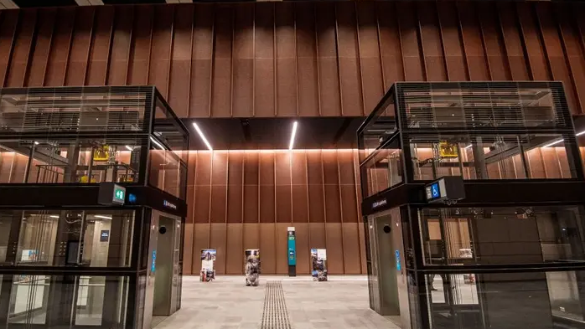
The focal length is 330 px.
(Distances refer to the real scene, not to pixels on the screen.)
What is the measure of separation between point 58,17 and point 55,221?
11.8 m

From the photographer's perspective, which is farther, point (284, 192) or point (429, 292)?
point (284, 192)

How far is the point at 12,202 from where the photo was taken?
6379 mm

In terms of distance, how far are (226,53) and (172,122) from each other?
5651 mm

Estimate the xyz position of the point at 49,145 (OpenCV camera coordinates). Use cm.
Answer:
(-525, -42, 686)

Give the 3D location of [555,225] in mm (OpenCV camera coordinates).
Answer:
(5240, 1205, 7031)

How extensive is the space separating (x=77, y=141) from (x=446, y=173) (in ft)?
25.3

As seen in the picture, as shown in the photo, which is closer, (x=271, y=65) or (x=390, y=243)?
(x=390, y=243)

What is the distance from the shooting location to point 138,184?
6281 millimetres

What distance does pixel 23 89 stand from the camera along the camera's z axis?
7.03 m

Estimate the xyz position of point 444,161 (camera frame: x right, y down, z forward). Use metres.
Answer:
(3.13, -0.09, 7.06)

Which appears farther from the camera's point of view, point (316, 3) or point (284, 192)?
point (284, 192)

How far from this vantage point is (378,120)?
8763mm

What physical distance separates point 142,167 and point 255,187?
10.3m

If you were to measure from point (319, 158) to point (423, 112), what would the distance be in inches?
393

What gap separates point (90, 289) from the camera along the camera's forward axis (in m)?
6.11

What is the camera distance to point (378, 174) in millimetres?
8746

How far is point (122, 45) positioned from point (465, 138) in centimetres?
1332

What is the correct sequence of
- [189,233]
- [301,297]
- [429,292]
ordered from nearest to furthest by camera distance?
1. [429,292]
2. [301,297]
3. [189,233]

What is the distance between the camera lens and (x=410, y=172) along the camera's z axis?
21.8ft

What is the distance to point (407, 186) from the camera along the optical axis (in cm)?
649

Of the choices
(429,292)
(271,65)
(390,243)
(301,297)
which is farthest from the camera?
(271,65)

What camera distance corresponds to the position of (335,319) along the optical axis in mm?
7745
